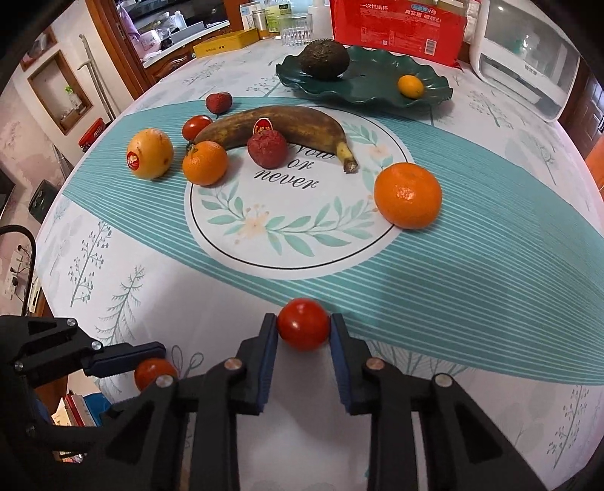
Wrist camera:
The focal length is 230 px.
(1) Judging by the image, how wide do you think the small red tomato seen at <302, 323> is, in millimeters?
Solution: 27 mm
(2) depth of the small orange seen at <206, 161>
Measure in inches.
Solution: 6.3 in
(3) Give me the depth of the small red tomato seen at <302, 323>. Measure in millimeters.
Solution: 110 mm
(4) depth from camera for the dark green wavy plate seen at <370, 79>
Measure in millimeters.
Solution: 237 mm
